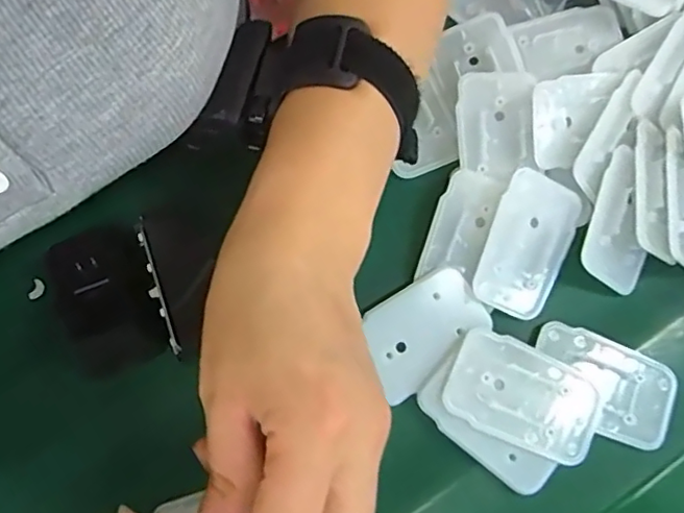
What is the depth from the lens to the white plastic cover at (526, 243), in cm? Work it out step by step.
Edge pixels: (551, 179), (497, 309)
True size across the view ≈ 7.0 cm
Size in the image = sqrt((551 - 497)^2 + (309 - 179)^2) = 141 px
Focal length ≈ 600 px
Depth = focal length * true size / size in the image = 600 * 7.0 / 141 = 29.8 cm
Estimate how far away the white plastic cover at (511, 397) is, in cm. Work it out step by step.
Edge pixels: (452, 366), (595, 427)
True size across the view ≈ 7.3 cm
Size in the image = sqrt((595 - 452)^2 + (427 - 366)^2) = 155 px
Depth = focal length * true size / size in the image = 600 * 7.3 / 155 = 28.3 cm
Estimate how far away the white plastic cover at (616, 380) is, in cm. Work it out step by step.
Edge pixels: (535, 346), (673, 406)
True size across the view ≈ 7.3 cm
Size in the image = sqrt((673 - 535)^2 + (406 - 346)^2) = 150 px
Depth = focal length * true size / size in the image = 600 * 7.3 / 150 = 29.2 cm
